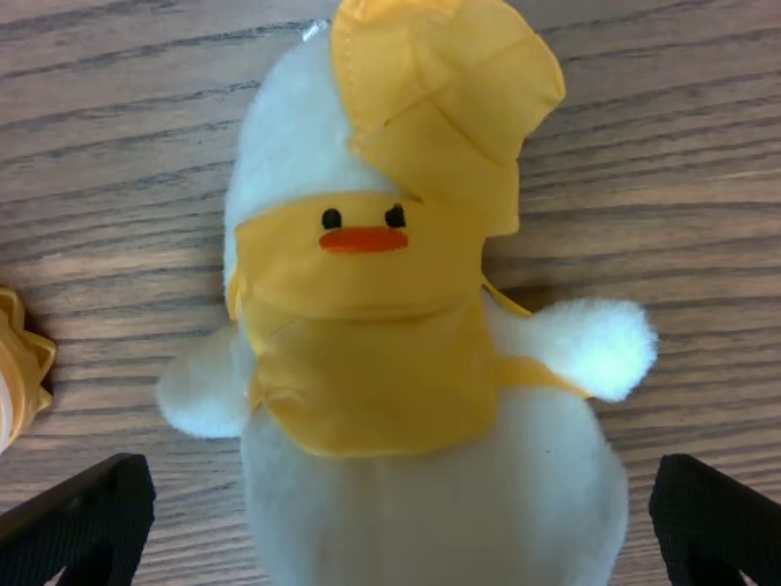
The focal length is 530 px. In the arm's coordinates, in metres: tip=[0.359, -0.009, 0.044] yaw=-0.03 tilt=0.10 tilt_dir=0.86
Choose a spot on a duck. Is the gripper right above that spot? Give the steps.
Duck: pixel (401, 391)
Going straight down, the gripper lands at: (383, 353)
Gap right in the image ≈ 0.000 m
Gap up in the image ≈ 0.024 m, ignoring height (the point only appears below the landing spot because of the viewpoint)
Image right, in the arm's axes = (cos(yaw), sin(yaw)) = (cos(-0.03), sin(-0.03)) = (1.000, -0.030)
Image up, in the arm's axes = (-sin(yaw), cos(yaw)) = (0.030, 1.000)
Move = gap right · image right + gap up · image up = 0.000 · (1.000, -0.030) + 0.024 · (0.030, 1.000) = (0.001, 0.024) m
Goal = tip + move = (0.359, -0.009) + (0.001, 0.024) = (0.360, 0.015) m
Length of the move = √(0.001² + 0.024²) = 0.024 m
Lined up (within 0.02 m)? 0.024 ≥ 0.02, so no
